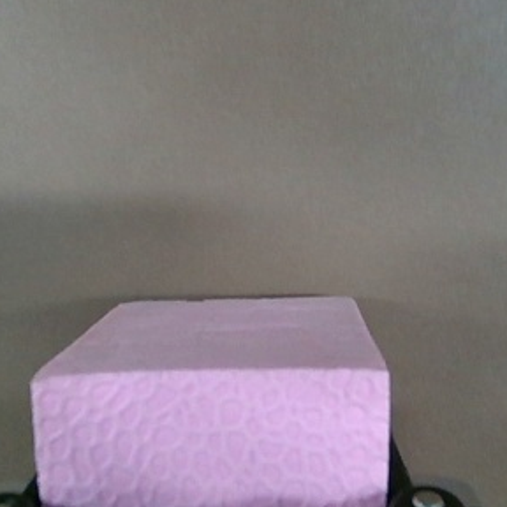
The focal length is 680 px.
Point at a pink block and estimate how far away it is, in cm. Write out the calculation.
Location: (212, 433)
Edges: (36, 451), (388, 451)
Span in the image = 388 - 36 = 352 px
True span ≈ 5.7 cm
Depth = focal length * true span / span in the image = 680 * 5.7 / 352 = 11.0 cm
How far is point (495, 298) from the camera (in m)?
0.182
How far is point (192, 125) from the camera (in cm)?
18.5
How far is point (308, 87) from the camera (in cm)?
18.0
